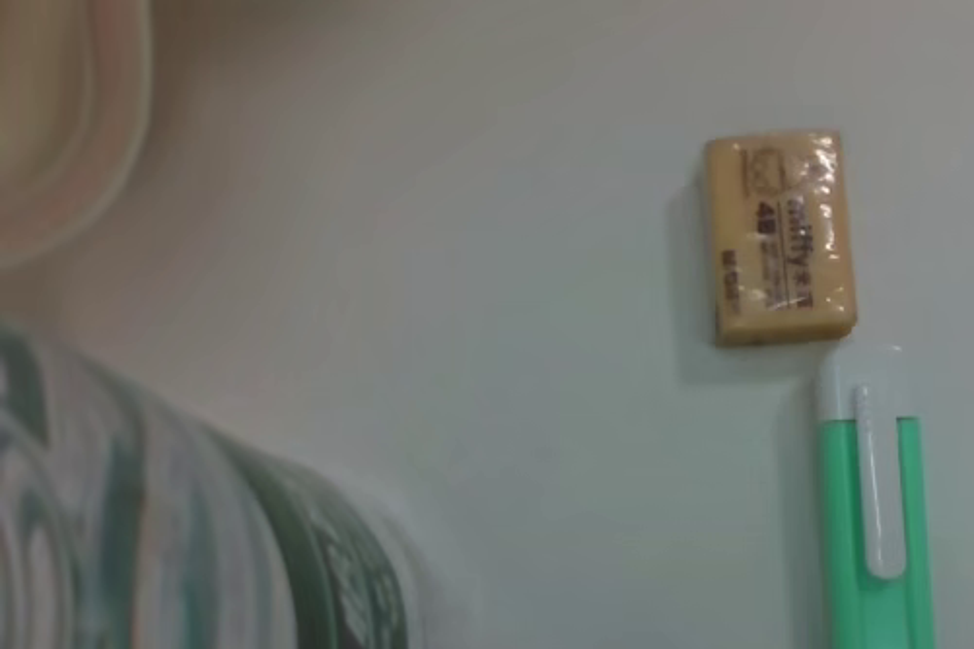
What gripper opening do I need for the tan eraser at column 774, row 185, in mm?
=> 22 mm
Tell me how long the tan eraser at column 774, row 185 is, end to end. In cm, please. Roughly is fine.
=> 3 cm
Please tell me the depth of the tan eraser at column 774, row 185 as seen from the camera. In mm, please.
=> 193 mm
